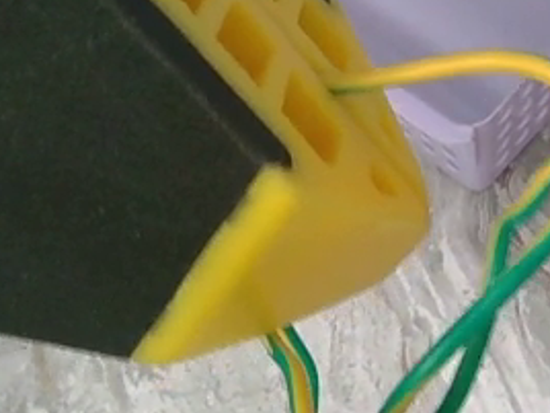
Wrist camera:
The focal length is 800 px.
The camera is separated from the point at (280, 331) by 4.6 in.
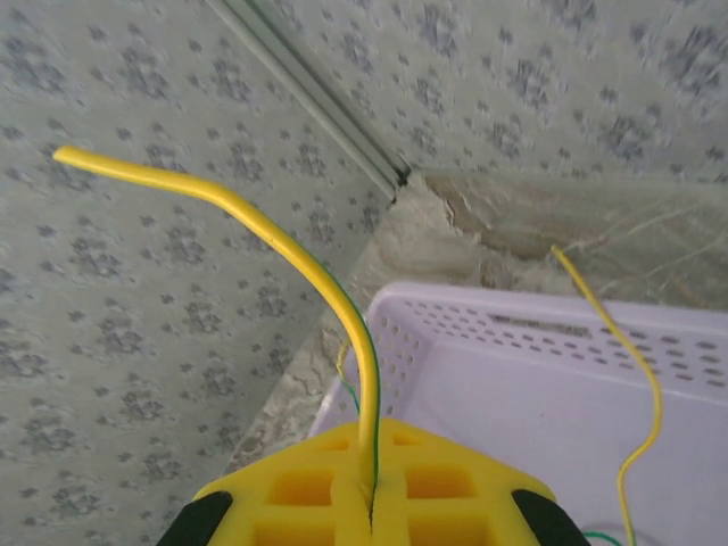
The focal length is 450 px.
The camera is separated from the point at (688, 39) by 10.2 in.
